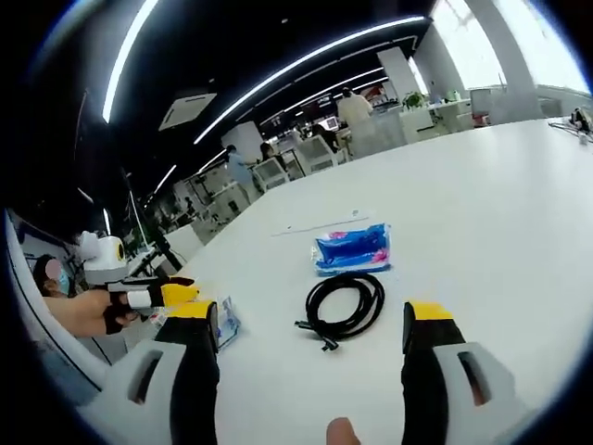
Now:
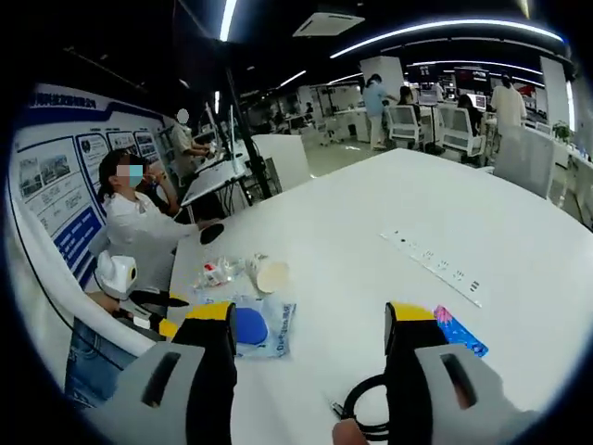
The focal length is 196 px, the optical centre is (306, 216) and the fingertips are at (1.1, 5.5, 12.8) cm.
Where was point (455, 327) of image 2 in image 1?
[352, 234]
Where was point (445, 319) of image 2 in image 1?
[341, 236]
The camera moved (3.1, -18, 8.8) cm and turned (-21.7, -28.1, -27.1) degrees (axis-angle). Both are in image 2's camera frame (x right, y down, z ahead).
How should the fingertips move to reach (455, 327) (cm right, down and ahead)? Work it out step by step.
In image 1: (352, 234)
Lens distortion: too large to triangulate
Depth by eye ≈ 19.5 cm
Right of the camera ≈ 22.5 cm
Down from the camera ≈ 16.8 cm
Offset = (right, down, depth) - fingertips = (22.5, 16.8, 19.5) - (1.1, 5.5, 12.8) = (21.4, 11.3, 6.7) cm
Would closing now pinch that exact spot? no
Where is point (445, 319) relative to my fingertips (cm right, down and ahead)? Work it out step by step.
In image 1: (341, 236)
Lens distortion: too large to triangulate
Depth by eye ≈ 21.4 cm
Right of the camera ≈ 21.3 cm
Down from the camera ≈ 15.8 cm
Offset = (right, down, depth) - fingertips = (21.3, 15.8, 21.4) - (1.1, 5.5, 12.8) = (20.2, 10.3, 8.6) cm
Would closing now pinch that exact spot? no
